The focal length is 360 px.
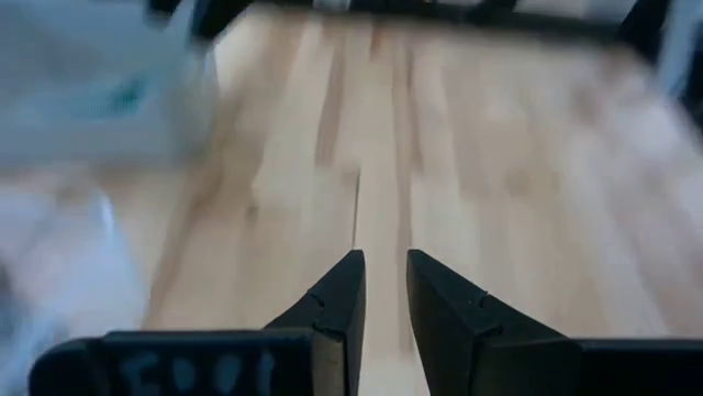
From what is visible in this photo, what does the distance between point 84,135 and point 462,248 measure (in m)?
0.294

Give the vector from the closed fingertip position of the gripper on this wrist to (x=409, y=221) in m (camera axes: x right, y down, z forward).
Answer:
(0.033, -0.003, 0.171)

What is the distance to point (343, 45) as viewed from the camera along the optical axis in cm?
43.6

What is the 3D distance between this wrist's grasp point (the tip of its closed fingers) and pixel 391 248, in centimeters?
15.6

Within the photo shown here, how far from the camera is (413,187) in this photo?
0.304 m

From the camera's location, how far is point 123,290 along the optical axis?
22.6 centimetres

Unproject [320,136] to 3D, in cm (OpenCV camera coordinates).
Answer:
(-3.2, -6.0, 33.4)

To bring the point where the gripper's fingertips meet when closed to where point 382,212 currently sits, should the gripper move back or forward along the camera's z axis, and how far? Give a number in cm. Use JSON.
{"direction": "forward", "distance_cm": 17.5}

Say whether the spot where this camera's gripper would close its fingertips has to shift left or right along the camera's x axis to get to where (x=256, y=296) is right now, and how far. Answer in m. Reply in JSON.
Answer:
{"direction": "left", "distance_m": 0.074}

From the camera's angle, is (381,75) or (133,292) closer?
(133,292)

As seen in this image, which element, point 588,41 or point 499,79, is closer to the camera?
point 499,79

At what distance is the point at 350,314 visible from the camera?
68 millimetres

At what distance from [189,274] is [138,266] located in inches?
1.37

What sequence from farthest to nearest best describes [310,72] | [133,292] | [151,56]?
[310,72]
[151,56]
[133,292]

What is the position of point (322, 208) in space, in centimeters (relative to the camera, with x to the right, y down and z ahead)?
(-2.5, 0.6, 28.3)

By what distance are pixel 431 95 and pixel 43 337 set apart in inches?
14.78

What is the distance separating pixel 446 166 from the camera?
1.057 feet

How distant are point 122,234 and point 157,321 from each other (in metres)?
0.076

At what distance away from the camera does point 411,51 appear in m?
0.440

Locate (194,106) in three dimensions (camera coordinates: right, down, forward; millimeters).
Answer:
(-123, -73, 274)

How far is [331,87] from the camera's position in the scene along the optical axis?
38.2cm

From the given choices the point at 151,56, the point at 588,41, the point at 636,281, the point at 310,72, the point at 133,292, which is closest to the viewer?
the point at 133,292

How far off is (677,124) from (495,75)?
8.00 inches

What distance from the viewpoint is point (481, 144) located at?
1.128 feet

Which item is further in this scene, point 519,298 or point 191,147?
point 191,147

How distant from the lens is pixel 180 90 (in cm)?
25.3

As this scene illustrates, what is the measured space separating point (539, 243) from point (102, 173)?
35.5cm
